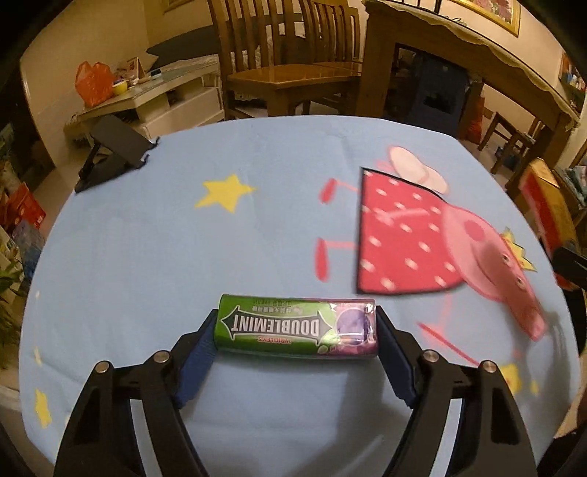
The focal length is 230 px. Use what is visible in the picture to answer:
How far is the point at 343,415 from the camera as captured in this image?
0.301 feet

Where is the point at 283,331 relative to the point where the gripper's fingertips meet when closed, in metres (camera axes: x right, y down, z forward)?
(-0.005, 0.000, -0.035)

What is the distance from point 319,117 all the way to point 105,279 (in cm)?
29.6

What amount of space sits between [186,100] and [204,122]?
19.9 cm

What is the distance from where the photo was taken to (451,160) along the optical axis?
0.755ft

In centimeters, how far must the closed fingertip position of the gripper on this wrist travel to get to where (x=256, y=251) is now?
4.7

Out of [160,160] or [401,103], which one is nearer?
[160,160]

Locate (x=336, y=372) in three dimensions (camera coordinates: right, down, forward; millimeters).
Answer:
(22, 63, 105)

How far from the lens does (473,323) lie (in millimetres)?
113

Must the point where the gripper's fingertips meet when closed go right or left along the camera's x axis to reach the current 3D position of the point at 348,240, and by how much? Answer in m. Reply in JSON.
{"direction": "right", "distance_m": 0.037}

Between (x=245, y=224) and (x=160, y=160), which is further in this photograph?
(x=160, y=160)

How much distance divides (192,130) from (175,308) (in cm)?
25.7

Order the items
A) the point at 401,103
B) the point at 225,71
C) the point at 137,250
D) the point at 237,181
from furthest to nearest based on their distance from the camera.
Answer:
1. the point at 401,103
2. the point at 225,71
3. the point at 237,181
4. the point at 137,250

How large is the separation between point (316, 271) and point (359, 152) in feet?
0.481

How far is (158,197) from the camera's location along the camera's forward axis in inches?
7.19

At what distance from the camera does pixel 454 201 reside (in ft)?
0.599

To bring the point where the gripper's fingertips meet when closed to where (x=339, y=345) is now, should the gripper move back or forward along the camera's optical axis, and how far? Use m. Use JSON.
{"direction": "back", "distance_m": 0.039}

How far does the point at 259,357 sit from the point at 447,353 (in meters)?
0.111

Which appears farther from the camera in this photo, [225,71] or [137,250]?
[225,71]

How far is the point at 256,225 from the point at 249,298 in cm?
6.9

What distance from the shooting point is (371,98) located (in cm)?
58.9

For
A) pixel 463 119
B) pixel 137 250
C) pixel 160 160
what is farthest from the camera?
pixel 463 119

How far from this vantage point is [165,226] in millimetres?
162

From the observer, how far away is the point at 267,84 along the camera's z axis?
503 millimetres

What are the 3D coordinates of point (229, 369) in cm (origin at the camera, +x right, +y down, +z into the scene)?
(-3.5, 6.3, 10.6)

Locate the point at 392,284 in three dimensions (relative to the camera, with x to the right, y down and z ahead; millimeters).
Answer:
(61, 20, 131)

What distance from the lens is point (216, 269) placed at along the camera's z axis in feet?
0.460
